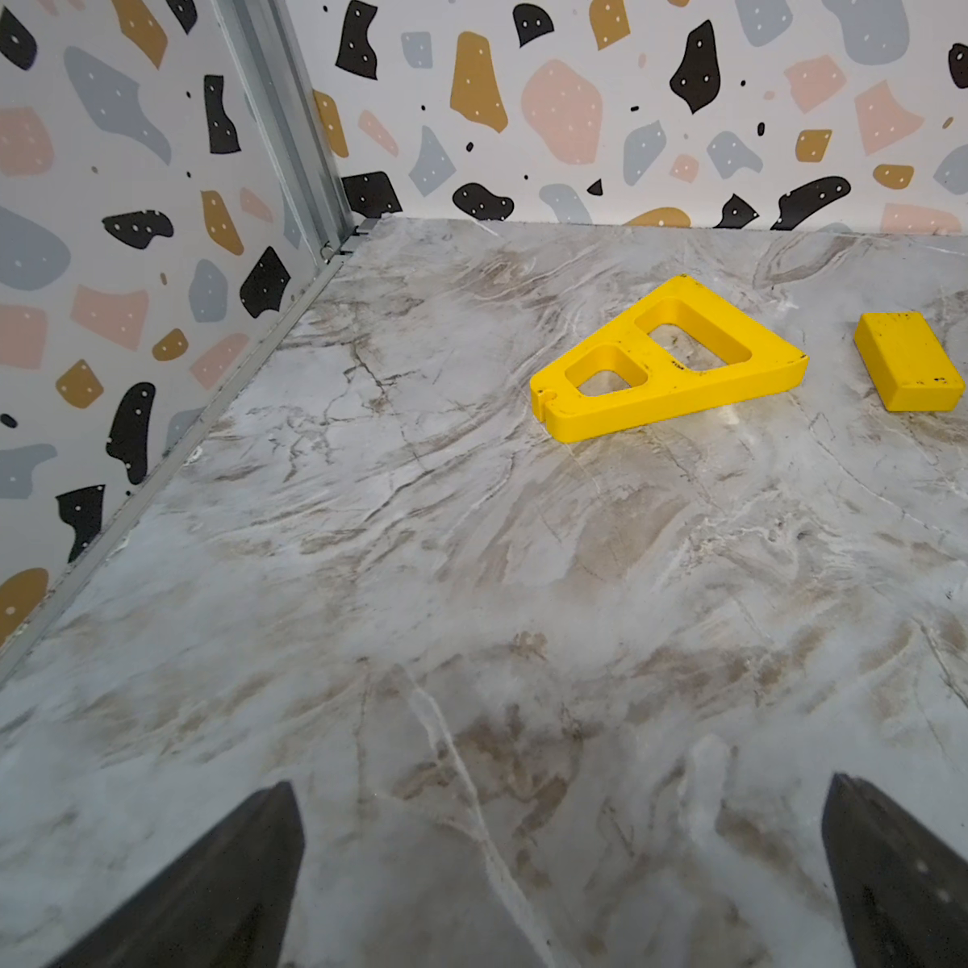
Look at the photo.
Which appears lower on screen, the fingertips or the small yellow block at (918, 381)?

the fingertips

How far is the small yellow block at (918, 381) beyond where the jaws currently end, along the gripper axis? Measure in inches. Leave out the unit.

7.3

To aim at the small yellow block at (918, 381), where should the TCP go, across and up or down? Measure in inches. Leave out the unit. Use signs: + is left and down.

(-6.5, -0.9)

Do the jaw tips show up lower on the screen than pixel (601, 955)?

no

